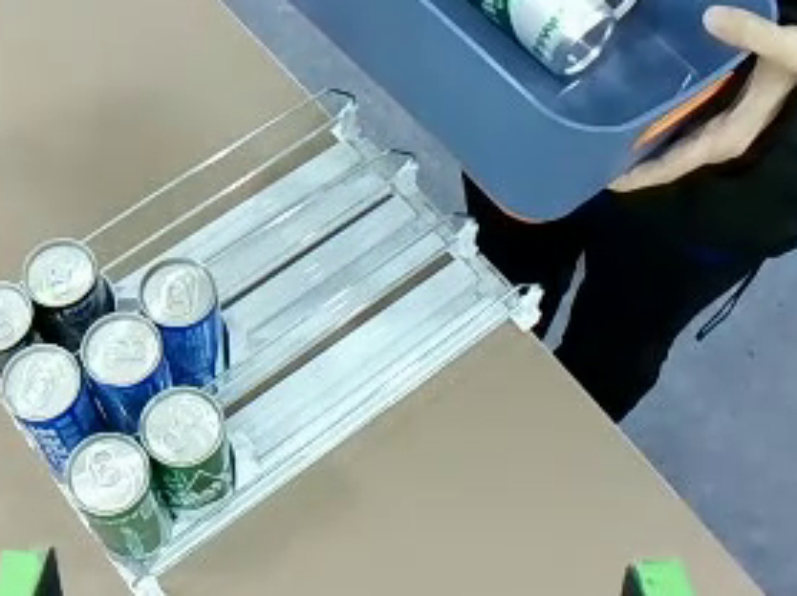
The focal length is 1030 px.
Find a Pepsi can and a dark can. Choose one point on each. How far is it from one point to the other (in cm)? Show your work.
Pepsi can: at (124, 353), depth ≈ 63.8 cm
Dark can: at (182, 428), depth ≈ 61.8 cm
Difference across the image ≈ 5.9 cm
Depth difference = 63.8 - 61.8 = 2.0 cm
Straight-line distance = √(difference across the image² + depth difference²) = √(5.9² + 2.0²) = 6.2 cm
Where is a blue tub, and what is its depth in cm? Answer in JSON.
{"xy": [543, 141], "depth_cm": 50.8}
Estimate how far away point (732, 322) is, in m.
1.847
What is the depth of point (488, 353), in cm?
79.8
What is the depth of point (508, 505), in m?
0.741
